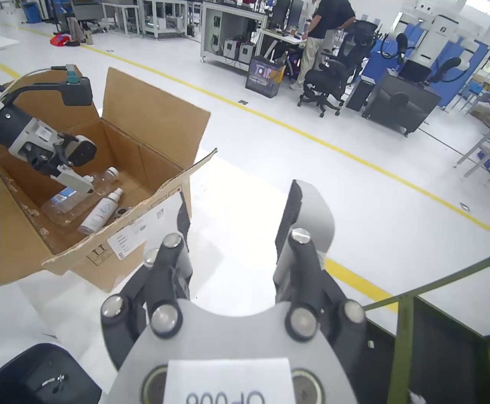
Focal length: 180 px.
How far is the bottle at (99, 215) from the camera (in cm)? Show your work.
Physical size ≈ 13.4 cm
Opposite edges: (84, 234), (121, 188)
Size in pixels = √((121 - 84)² + (234 - 188)²) = 59 px
Depth = focal length · physical size / size in pixels = 180 · 13.4 / 59 = 40.9 cm
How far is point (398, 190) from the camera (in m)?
1.764
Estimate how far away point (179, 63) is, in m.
3.061
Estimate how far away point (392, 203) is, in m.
1.619
